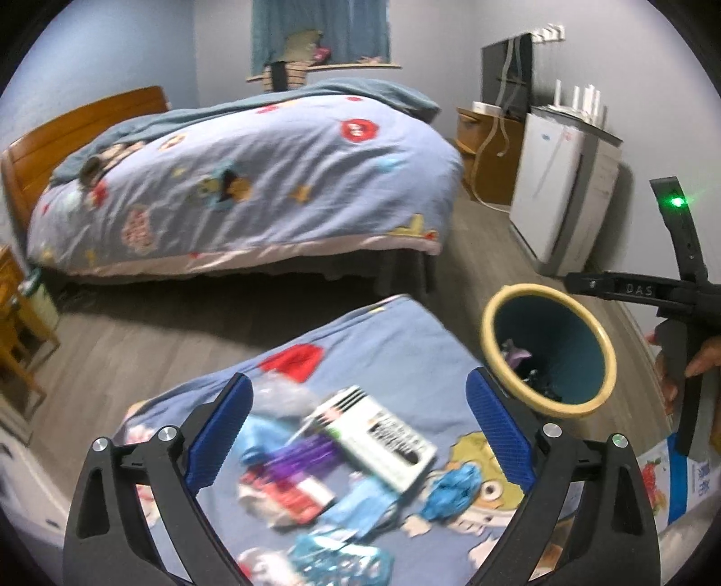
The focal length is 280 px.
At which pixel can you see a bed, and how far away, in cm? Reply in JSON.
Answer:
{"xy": [253, 189], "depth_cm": 52.2}

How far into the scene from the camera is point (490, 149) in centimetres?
113.6

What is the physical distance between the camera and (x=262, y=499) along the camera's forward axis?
0.21 metres

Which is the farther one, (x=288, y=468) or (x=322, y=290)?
(x=322, y=290)

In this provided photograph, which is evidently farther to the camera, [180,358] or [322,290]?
[322,290]

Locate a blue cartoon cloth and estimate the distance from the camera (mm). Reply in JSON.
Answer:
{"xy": [406, 356], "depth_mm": 376}

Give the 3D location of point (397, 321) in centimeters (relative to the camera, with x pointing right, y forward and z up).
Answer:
(5.6, 41.8, -3.6)

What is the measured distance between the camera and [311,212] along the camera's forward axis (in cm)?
50.0

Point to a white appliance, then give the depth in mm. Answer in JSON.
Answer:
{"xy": [563, 194], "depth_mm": 677}

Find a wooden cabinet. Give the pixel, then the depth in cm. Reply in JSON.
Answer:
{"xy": [486, 155], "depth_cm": 116.8}

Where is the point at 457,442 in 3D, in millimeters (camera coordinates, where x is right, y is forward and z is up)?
(114, 281, -170)

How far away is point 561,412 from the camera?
25.8 centimetres

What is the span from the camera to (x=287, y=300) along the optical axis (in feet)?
2.62

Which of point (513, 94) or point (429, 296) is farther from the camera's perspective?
point (513, 94)

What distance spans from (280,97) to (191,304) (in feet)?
2.30

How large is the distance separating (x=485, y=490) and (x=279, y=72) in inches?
126.95

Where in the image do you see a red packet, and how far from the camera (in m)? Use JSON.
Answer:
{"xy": [289, 492], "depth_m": 0.232}

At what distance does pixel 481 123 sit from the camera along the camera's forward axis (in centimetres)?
108.1

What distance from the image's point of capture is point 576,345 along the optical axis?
0.40 m

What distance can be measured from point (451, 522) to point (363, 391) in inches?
7.40

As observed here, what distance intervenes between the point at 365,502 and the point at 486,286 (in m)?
0.78

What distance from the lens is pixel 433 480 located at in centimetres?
25.0

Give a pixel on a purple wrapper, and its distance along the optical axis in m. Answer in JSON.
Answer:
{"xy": [302, 455], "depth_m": 0.256}
